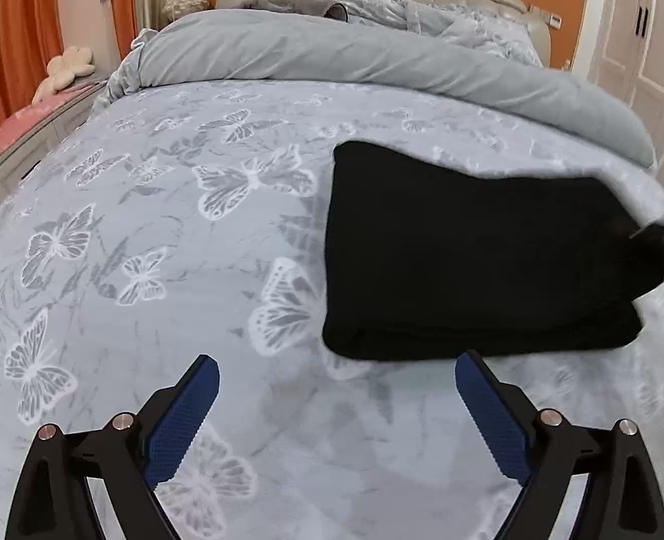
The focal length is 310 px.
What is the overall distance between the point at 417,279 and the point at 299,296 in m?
0.094

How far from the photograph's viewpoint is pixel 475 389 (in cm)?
9.5

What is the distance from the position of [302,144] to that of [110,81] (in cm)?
79.1

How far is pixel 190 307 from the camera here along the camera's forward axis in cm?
23.6

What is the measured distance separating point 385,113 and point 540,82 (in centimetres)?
49.7

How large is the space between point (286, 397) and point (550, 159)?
60.6cm

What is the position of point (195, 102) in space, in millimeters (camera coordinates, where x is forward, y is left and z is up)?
(575, 305, 370)

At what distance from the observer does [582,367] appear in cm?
20.0

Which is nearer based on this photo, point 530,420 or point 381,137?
point 530,420

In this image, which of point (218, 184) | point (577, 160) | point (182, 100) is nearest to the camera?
point (218, 184)

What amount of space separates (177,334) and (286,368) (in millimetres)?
91

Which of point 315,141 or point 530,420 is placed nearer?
point 530,420

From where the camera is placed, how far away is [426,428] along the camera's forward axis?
0.588 feet

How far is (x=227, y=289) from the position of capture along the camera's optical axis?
25.0cm

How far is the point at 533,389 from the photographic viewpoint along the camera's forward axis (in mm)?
192

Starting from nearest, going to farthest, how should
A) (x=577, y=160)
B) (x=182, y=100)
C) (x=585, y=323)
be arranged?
1. (x=585, y=323)
2. (x=577, y=160)
3. (x=182, y=100)

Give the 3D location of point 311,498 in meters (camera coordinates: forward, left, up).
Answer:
(0.149, 0.012, -0.136)

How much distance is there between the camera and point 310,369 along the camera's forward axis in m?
0.208

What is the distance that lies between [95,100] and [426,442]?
1.159 metres

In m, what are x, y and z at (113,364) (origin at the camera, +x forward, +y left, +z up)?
(0.195, 0.172, -0.075)

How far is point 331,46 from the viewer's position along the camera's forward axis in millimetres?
639

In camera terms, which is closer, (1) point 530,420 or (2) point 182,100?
(1) point 530,420

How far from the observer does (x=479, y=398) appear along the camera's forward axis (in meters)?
0.091
